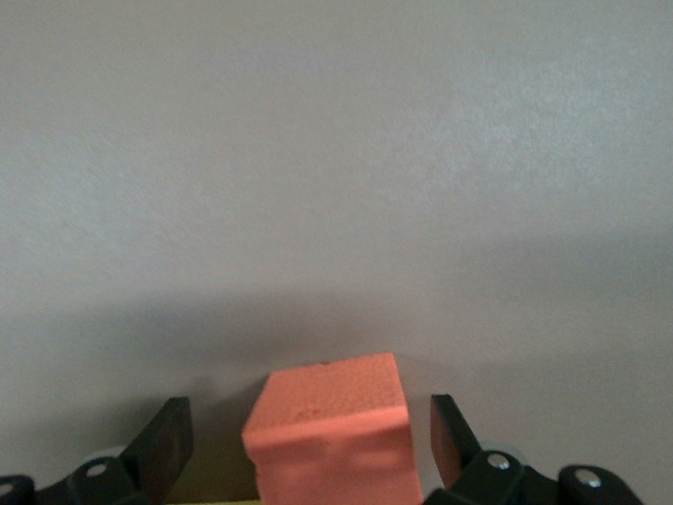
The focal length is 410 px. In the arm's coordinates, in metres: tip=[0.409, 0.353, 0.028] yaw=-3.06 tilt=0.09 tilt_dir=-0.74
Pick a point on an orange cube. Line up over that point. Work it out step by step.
Orange cube: pixel (327, 429)
Going straight down, the gripper lands at: (312, 402)
Offset right in the picture ~ 0.009 m
Offset up in the picture ~ 0.001 m
Picture right, in the arm's axes = (cos(yaw), sin(yaw)) = (cos(-3.06), sin(-3.06)) = (-0.997, -0.082)
Picture up, in the arm's axes = (-sin(yaw), cos(yaw)) = (0.082, -0.997)
Move = offset right * picture right + offset up * picture up = 0.009 * (-0.997, -0.082) + 0.001 * (0.082, -0.997) = (-0.009, -0.002) m
Target = tip + move = (0.409, 0.353) + (-0.009, -0.002) = (0.400, 0.351) m
Distance to move = sqrt((-0.009)**2 + (-0.002)**2) = 0.009 m
Lined up before the move (within 0.02 m)? 0.009 < 0.02, so yes
